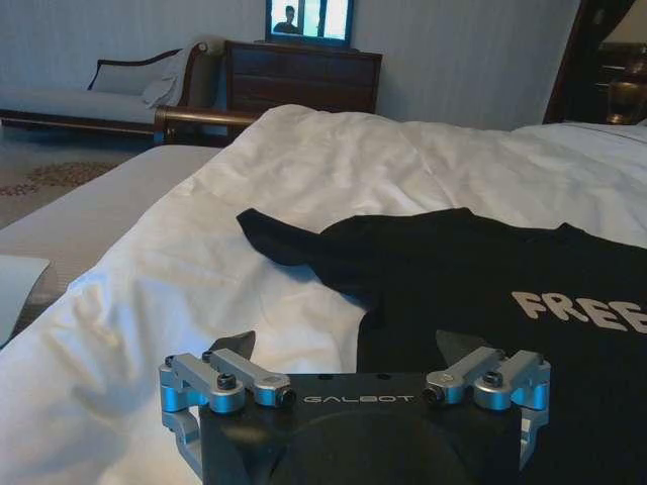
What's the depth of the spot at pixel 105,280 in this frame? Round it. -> Around 36 centimetres.
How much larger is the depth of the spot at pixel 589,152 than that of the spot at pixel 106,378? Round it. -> Close to 99 centimetres.
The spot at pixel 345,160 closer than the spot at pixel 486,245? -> No.
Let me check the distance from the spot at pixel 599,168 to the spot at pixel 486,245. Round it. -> They're about 72 centimetres apart.
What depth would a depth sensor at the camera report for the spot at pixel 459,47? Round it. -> About 334 centimetres.
